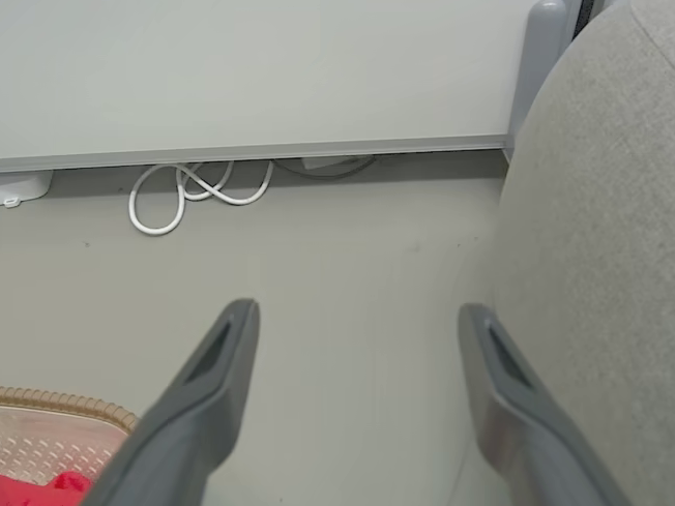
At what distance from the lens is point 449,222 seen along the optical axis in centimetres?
66.6

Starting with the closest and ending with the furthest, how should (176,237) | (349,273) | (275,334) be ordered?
(275,334), (349,273), (176,237)

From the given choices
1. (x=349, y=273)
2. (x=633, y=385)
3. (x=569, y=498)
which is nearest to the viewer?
(x=569, y=498)

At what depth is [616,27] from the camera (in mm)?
281

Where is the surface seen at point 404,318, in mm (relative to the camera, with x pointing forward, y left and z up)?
(559, -74, -73)

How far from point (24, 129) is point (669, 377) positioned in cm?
74.8

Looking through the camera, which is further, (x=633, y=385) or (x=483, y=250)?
(x=483, y=250)

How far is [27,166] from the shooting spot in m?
0.707

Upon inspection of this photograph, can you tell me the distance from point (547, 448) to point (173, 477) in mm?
52

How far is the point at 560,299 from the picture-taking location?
0.254 m

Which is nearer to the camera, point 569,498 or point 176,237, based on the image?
point 569,498

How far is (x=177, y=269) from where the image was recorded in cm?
63.7

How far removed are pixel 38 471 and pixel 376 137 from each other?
1.668ft

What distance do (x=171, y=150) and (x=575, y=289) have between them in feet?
1.894

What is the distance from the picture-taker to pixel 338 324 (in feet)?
1.834

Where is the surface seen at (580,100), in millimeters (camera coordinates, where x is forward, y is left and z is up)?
(274, -132, 83)

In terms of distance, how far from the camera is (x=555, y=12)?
548 mm

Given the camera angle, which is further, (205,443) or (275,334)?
(275,334)

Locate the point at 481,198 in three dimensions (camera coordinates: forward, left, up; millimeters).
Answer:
(695, -199, 75)

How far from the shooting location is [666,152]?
0.198m

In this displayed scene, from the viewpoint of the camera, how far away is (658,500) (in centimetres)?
15.2

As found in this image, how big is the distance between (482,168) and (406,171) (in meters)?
0.112

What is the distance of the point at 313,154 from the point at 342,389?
1.070 ft
